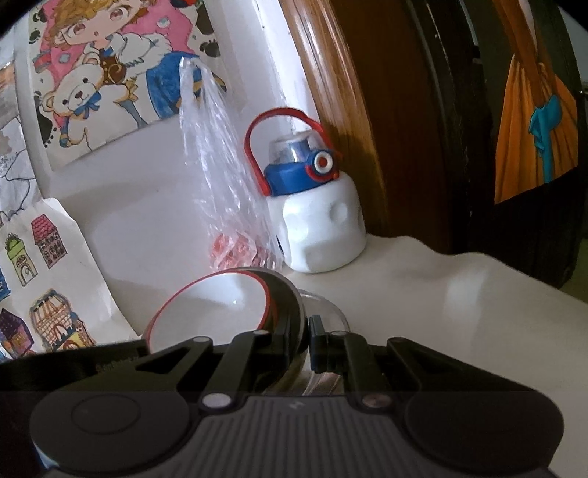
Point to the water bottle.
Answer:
(315, 217)

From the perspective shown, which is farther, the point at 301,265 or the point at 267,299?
the point at 301,265

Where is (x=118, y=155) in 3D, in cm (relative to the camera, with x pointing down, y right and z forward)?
(-12.2, -21.8, 26.5)

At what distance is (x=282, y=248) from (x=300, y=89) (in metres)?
0.23

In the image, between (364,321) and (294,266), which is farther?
(294,266)

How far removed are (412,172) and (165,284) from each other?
0.39m

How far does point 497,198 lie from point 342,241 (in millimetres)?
469

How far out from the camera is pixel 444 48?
33.2 centimetres

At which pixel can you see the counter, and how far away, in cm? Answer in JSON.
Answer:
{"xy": [459, 294], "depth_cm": 21.8}

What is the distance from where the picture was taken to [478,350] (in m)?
0.16

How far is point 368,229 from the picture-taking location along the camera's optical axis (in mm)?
384

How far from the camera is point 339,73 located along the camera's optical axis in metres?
0.28

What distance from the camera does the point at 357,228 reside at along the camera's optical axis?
0.31 metres

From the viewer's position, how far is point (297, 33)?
0.28 metres

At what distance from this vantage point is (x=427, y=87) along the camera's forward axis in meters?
0.36

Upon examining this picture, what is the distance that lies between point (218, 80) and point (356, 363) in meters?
0.39

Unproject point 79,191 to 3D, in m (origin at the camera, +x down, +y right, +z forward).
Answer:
(-0.078, -0.263, 0.244)

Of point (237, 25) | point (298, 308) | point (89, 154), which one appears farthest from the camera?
point (237, 25)

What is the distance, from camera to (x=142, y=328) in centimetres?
32.4
